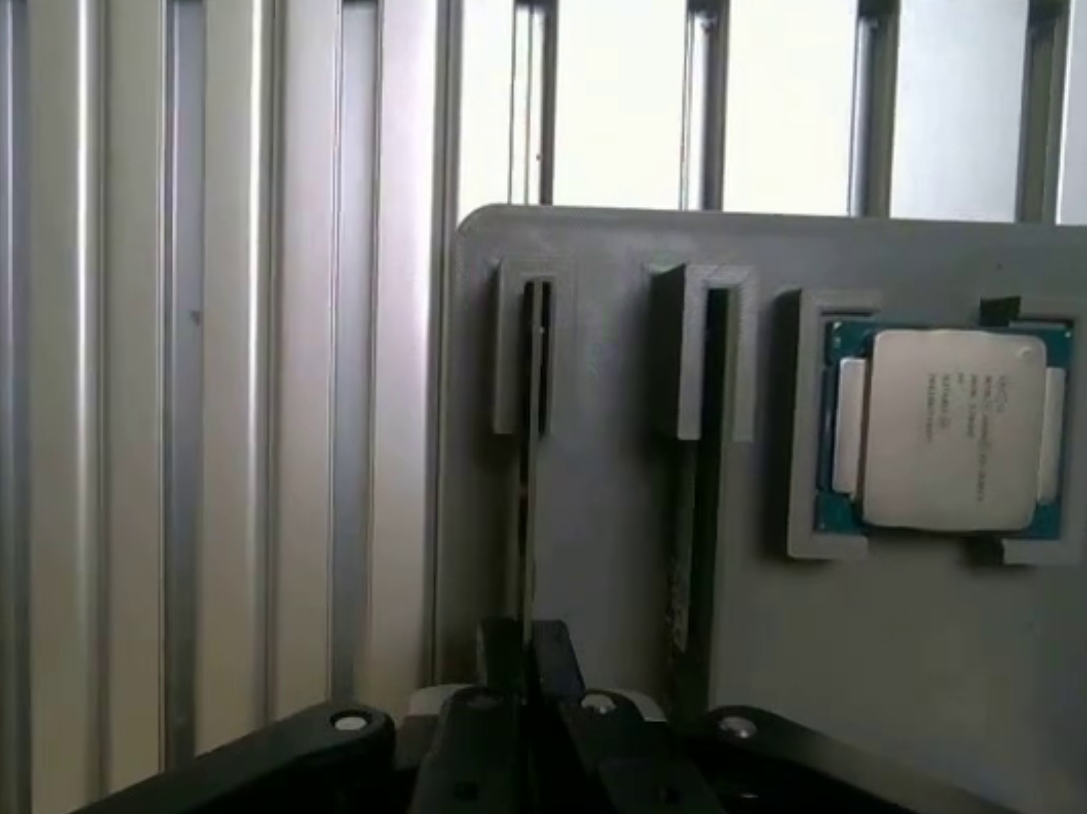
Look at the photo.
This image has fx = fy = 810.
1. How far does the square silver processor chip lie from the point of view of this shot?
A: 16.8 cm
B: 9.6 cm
A
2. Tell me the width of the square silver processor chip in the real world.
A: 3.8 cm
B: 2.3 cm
A
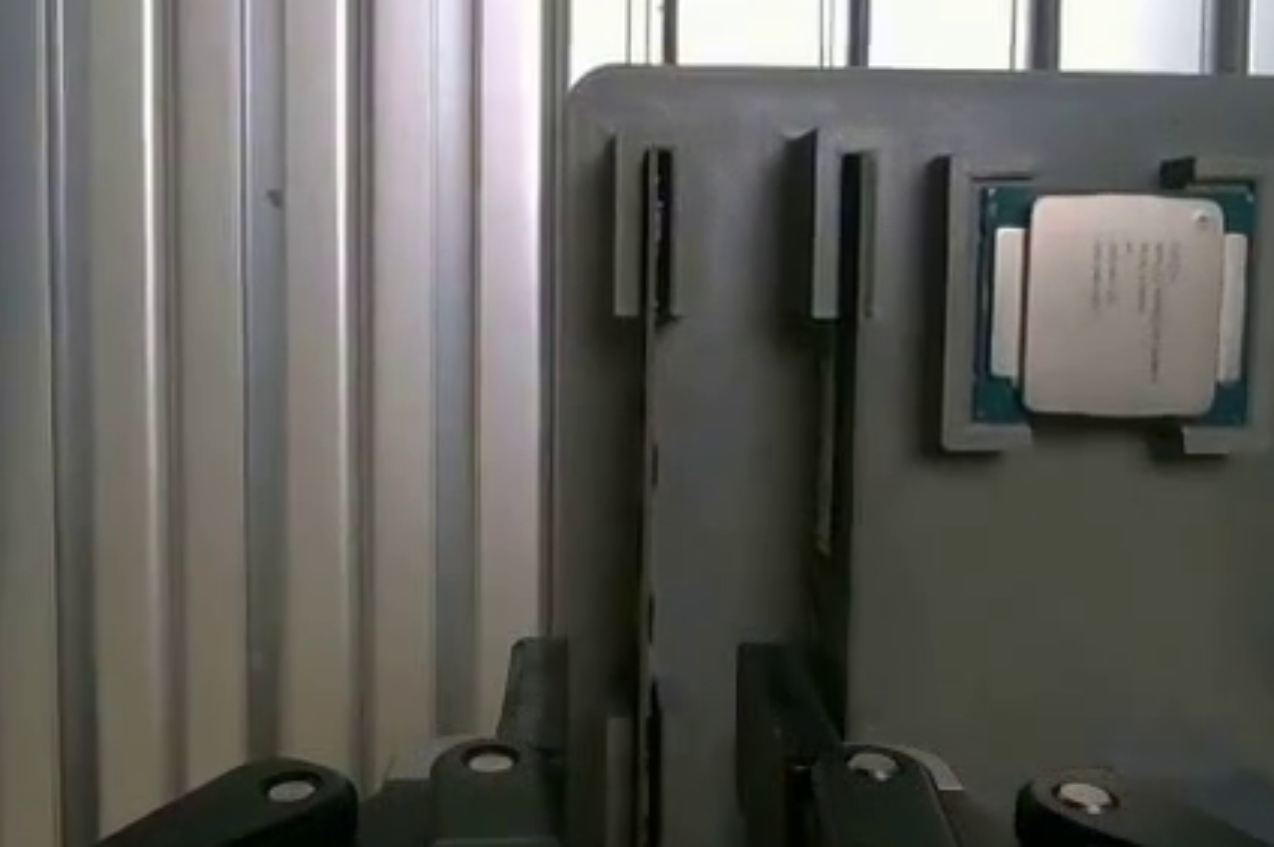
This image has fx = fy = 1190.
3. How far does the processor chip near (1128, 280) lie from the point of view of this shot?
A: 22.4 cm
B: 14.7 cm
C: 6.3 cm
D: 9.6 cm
A
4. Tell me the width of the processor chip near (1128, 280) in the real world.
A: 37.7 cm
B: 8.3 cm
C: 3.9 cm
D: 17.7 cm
C
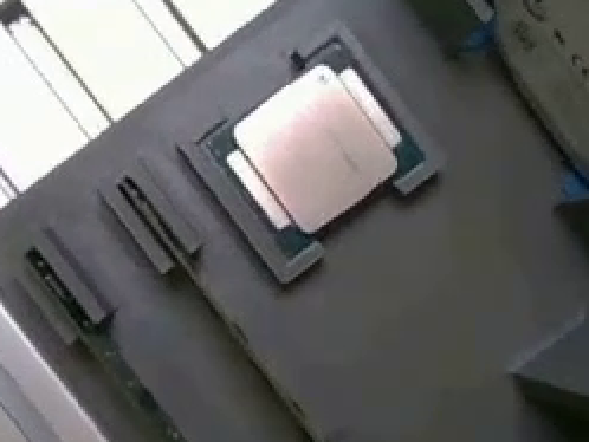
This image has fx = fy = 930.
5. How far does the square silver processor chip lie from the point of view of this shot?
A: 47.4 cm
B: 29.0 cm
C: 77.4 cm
B
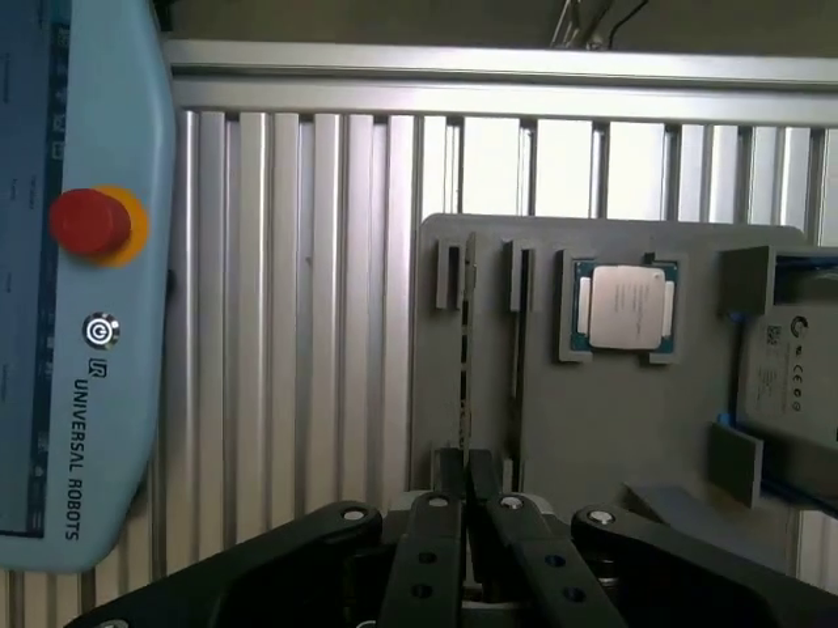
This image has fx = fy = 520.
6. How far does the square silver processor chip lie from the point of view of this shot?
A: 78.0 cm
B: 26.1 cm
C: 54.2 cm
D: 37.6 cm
B
